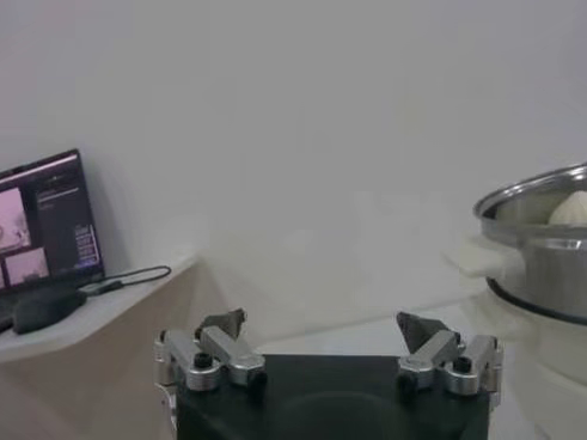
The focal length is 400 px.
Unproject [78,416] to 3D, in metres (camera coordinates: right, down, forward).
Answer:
(-0.495, 0.452, 0.907)

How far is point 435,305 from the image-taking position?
680 millimetres

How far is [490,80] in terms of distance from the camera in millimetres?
641

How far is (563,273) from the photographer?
270 millimetres

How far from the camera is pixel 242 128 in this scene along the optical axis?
2.472 feet

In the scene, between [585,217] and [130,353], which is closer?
[585,217]

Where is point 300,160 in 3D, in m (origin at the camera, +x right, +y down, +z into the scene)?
(0.014, -0.109, 0.730)

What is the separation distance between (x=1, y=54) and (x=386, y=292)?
95.9 centimetres

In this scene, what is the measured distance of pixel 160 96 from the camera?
0.792 meters

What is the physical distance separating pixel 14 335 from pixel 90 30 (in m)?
0.619

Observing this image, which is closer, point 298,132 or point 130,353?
point 298,132

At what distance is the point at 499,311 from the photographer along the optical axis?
0.338 metres

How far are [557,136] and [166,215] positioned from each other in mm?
721

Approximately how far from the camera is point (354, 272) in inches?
28.31

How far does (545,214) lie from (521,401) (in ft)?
0.697

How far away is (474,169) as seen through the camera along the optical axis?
656 mm

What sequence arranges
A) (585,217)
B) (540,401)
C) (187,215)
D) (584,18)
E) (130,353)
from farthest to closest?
(130,353) > (187,215) > (584,18) > (585,217) > (540,401)

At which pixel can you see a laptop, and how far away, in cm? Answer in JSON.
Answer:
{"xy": [18, 227], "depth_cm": 86.7}
